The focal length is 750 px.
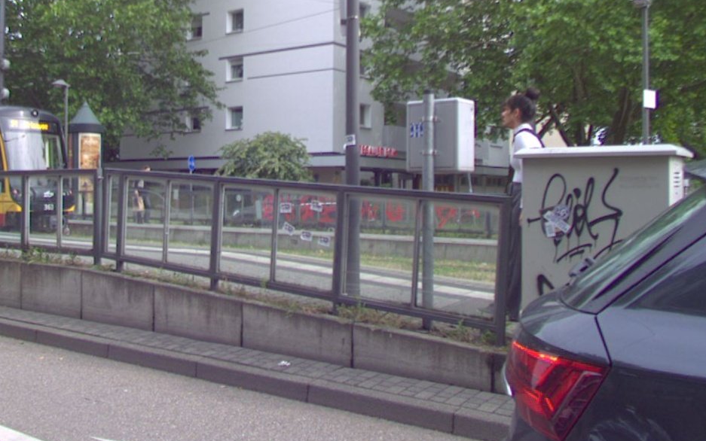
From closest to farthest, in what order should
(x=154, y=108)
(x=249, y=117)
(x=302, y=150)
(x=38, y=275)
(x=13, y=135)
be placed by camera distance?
(x=38, y=275)
(x=13, y=135)
(x=302, y=150)
(x=249, y=117)
(x=154, y=108)

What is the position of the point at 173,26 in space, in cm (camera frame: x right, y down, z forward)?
(-900, -957, 3687)

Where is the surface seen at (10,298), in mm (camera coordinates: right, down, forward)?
(-3619, 829, 7538)

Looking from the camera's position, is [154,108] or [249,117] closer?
[249,117]

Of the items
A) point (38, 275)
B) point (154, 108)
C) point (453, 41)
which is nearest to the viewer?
point (38, 275)

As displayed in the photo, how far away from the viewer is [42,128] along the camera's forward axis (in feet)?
59.9

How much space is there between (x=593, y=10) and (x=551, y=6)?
51.6 inches

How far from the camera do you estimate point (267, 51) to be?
4151 cm

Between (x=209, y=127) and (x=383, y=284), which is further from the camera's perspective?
(x=209, y=127)

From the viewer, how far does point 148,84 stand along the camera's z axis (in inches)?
1604

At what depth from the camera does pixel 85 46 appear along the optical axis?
1305 inches

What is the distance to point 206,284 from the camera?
6413mm

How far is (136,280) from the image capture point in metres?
6.51

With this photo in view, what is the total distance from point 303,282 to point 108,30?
30.0 meters

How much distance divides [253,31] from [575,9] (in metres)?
20.9

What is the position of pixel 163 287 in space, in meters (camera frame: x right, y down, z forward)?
(-1.62, 0.57, 6.35)

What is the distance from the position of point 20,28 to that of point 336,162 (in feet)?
56.2

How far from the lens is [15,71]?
36234mm

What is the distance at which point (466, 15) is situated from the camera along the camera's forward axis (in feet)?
113

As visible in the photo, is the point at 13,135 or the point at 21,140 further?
the point at 21,140

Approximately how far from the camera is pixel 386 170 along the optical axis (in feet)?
140

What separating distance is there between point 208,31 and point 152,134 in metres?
8.10

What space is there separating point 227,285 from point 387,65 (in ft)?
97.0
